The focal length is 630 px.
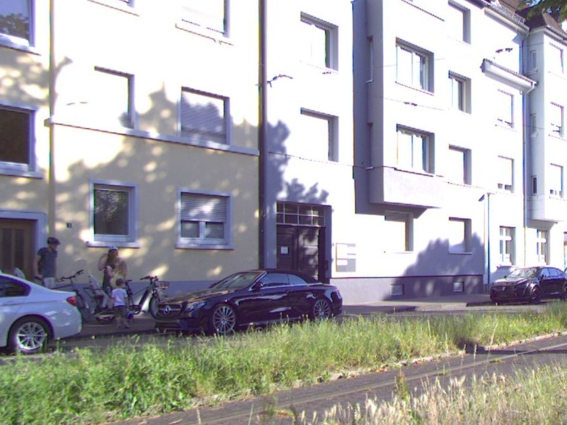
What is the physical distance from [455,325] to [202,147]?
1069 centimetres

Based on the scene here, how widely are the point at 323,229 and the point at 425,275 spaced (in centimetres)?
580

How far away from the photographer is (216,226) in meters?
19.7

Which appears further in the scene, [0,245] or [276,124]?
[276,124]

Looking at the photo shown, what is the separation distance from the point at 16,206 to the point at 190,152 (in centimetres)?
480

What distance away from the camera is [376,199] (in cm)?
2322

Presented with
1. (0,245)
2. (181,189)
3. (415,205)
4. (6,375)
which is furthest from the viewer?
(415,205)

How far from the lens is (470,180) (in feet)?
91.9

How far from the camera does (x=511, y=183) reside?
1215 inches

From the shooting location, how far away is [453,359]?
9.60 metres

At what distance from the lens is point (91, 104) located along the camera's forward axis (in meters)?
17.3

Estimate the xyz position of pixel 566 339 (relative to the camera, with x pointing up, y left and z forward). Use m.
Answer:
(-2.41, -5.60, 11.68)

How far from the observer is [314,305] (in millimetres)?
15555

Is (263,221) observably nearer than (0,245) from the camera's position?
No

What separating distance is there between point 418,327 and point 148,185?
10.1 m

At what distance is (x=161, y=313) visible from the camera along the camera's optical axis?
1418cm

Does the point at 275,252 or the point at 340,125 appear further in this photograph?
the point at 340,125

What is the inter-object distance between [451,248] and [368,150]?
6543 mm

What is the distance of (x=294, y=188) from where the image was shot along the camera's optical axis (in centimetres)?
2121

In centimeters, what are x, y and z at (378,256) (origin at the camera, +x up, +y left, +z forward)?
(-160, -360, 2358)

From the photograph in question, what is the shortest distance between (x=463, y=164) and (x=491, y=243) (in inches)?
160

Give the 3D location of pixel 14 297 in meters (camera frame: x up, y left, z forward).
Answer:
(-1.42, 4.47, 11.57)

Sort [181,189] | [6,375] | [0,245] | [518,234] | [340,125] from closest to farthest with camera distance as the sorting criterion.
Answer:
[6,375], [0,245], [181,189], [340,125], [518,234]
